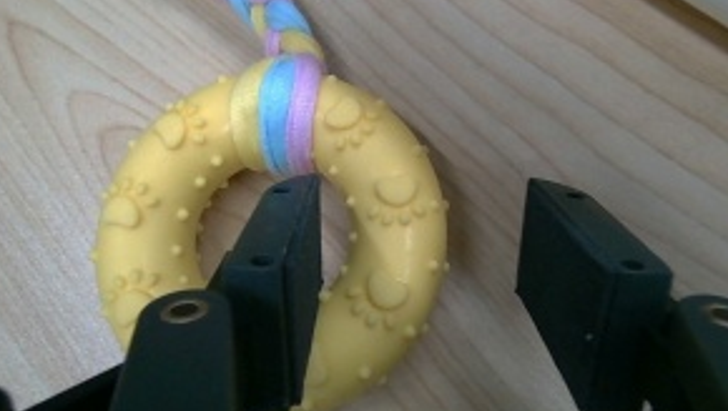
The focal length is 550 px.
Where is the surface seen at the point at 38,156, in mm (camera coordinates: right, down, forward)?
(-80, -12, 136)

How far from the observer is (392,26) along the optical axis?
133 mm

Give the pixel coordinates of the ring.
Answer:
(149, 231)

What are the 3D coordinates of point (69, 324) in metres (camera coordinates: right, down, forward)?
(-0.066, 0.027, 0.124)

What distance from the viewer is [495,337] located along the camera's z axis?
11.1 cm

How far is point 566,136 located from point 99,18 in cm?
12.2

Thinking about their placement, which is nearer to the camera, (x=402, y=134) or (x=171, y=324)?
(x=171, y=324)

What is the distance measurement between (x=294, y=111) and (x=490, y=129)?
46 millimetres

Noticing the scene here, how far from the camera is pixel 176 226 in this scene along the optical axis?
0.11 meters

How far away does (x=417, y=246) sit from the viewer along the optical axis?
0.332ft

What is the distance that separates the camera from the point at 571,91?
0.402ft

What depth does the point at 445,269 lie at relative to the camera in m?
0.12

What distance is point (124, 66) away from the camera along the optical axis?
0.14 m

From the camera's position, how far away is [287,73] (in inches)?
4.23

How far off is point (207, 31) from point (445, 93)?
6.3 cm

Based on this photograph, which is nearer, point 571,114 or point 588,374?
point 588,374

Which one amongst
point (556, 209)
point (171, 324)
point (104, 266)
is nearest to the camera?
point (171, 324)

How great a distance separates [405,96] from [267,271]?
0.235ft
